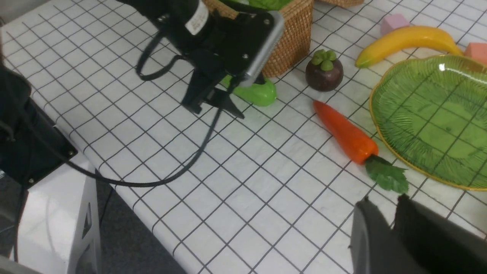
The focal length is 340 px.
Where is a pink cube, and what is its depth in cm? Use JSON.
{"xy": [394, 21], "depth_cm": 64.4}
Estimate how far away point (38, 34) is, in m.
0.763
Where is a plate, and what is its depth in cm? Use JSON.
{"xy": [428, 96], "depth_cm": 58.0}
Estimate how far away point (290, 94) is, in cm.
60.8
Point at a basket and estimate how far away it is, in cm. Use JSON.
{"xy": [291, 50], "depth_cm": 60.8}
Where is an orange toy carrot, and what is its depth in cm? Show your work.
Location: (359, 147)
Edge pixels: (313, 106), (407, 191)
Apparent span = sqrt((407 - 313)^2 + (191 - 106)^2) = 127 px
Actual span ≈ 19.3 cm
Distance = focal length * actual span / apparent span = 340 * 19.3 / 127 = 51.7 cm
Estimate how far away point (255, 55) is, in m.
0.369
